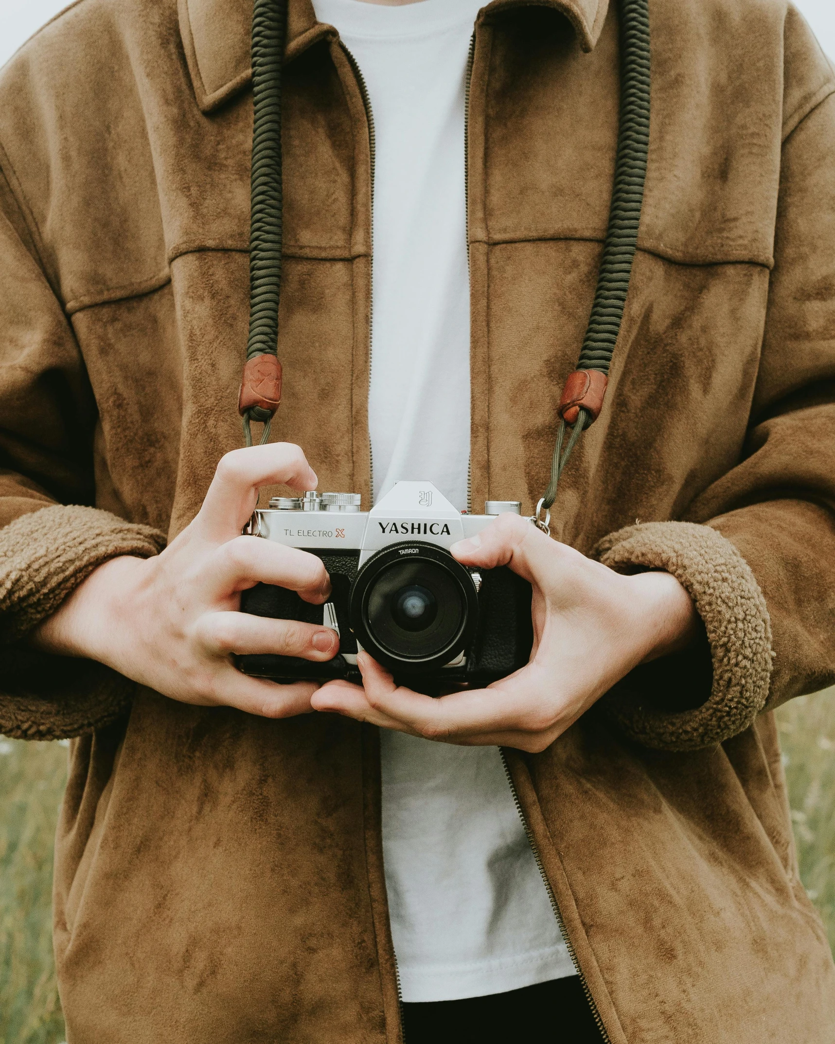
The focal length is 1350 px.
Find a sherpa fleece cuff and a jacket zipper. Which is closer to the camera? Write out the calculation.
Sherpa fleece cuff: at (721, 626), depth ≈ 64.5 cm
Jacket zipper: at (368, 120), depth ≈ 71.6 cm
Depths: 64.5 < 71.6
Closer: sherpa fleece cuff
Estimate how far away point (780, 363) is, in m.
0.74
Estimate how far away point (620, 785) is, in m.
0.69
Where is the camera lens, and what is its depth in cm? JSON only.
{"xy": [413, 606], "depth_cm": 63.6}
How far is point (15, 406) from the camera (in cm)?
72.2
